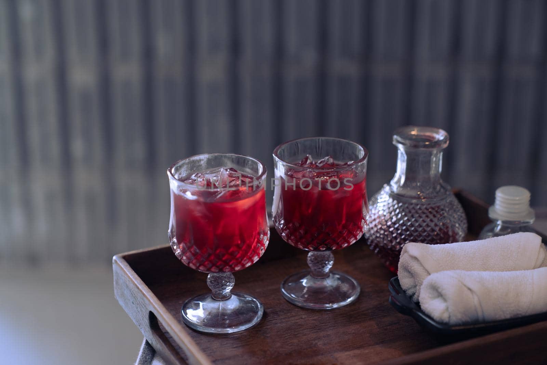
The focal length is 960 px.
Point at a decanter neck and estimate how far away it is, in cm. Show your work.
Location: (419, 162)
Edge pixels: (417, 197), (421, 126)
Span in the image = sqrt((421 - 417)**2 + (197 - 126)**2) = 71 px
True span ~ 6.7 cm
Distance from the camera = focal length * true span / span in the image = 960 * 6.7 / 71 = 90.6 cm
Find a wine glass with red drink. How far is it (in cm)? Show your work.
Location: (218, 233)
Edge pixels: (216, 153), (223, 332)
Span in the image = sqrt((223 - 216)**2 + (332 - 153)**2) = 179 px
True span ~ 15.1 cm
Distance from the camera = focal length * true span / span in the image = 960 * 15.1 / 179 = 81.0 cm
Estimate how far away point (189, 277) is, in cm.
90.2
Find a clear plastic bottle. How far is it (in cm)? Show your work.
Location: (509, 213)
Edge pixels: (482, 239), (526, 189)
Span in the image = sqrt((526 - 482)**2 + (239 - 189)**2) = 67 px
True span ~ 6.3 cm
Distance from the camera = focal length * true span / span in the image = 960 * 6.3 / 67 = 90.3 cm
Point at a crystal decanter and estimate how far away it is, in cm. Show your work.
Location: (415, 198)
Edge pixels: (395, 271), (430, 127)
Span in the image = sqrt((430 - 395)**2 + (271 - 127)**2) = 148 px
True span ~ 13.9 cm
Distance from the camera = focal length * true span / span in the image = 960 * 13.9 / 148 = 90.2 cm
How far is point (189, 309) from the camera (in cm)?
84.2
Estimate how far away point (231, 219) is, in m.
0.792
